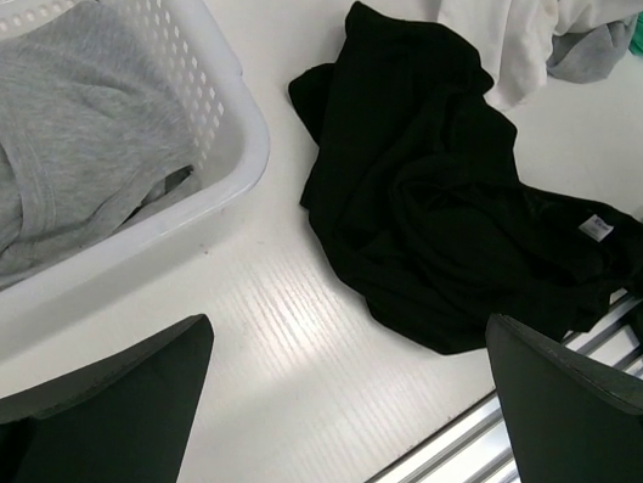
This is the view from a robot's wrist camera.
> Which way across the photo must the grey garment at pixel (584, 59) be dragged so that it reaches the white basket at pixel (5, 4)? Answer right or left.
left
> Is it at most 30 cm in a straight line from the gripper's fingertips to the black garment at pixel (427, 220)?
yes
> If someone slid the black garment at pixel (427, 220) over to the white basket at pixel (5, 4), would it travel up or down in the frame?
up
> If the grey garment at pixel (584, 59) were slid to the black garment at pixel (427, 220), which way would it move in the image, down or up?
down
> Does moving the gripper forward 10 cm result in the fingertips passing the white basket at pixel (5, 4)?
no
